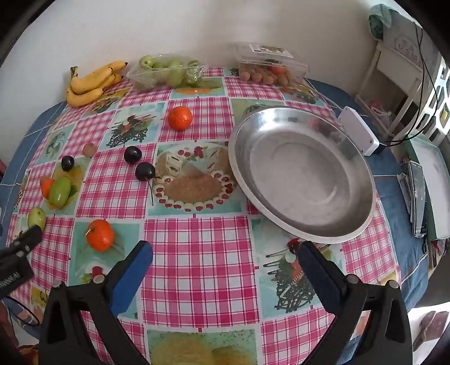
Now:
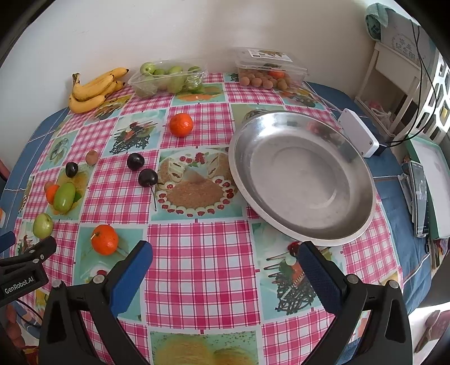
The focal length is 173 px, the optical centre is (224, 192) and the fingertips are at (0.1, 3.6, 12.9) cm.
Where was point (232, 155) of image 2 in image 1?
[232, 150]
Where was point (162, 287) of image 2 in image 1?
[159, 284]
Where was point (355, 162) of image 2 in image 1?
[355, 160]
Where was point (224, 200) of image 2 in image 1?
[223, 195]
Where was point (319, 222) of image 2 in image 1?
[319, 218]
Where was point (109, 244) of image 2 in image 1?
[104, 240]
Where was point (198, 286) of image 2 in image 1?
[196, 283]
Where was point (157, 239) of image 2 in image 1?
[153, 235]
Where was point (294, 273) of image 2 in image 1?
[293, 271]
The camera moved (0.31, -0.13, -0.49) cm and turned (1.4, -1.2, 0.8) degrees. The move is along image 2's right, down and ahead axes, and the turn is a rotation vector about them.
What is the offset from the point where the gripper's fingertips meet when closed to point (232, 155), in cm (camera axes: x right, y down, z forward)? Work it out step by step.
Match in image 1: (232, 150)
Lens distortion: small
With the camera's turn undone = (232, 150) rotated by (-1.4, 1.2, -0.8) degrees = (235, 154)
Parallax in x = 235 - 232 = 3 px, too small to triangulate
Estimated depth ≈ 20.8 cm
Right of the camera ≈ 1.0 cm
Down from the camera ≈ -4.6 cm
From the fingertips = (right, down, depth) - fingertips = (1.0, -4.6, 20.8) - (0.1, 3.6, 12.9) = (0.9, -8.2, 7.9) cm
Between the fingers? no
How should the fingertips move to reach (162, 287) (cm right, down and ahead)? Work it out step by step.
Match in image 1: (159, 284)
Lens distortion: too large to triangulate
Estimated depth ≈ 15.7 cm
Right of the camera ≈ -6.6 cm
Down from the camera ≈ 10.2 cm
From the fingertips = (right, down, depth) - fingertips = (-6.6, 10.2, 15.7) - (0.1, 3.6, 12.9) = (-6.7, 6.6, 2.8) cm
Between the fingers? no
